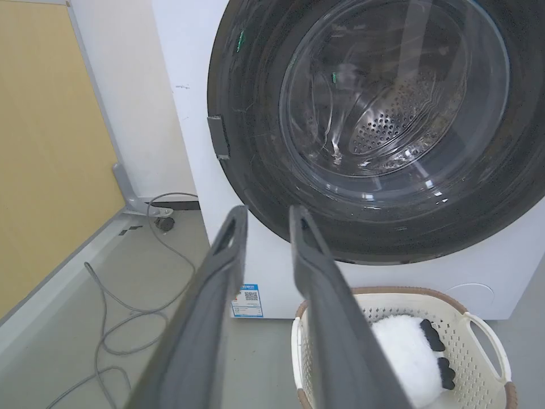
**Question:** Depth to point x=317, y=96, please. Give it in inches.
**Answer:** That's 16.4 inches.

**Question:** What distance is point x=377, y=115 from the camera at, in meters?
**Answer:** That's 0.437 meters.

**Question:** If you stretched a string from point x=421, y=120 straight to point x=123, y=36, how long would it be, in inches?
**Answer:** Somewhere around 34.9 inches.

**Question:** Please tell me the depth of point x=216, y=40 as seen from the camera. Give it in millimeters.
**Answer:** Close to 330 millimeters.

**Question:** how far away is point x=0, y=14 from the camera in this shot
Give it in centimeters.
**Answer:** Depth: 59.8 centimeters.

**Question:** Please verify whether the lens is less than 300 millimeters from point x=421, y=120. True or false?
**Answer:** false

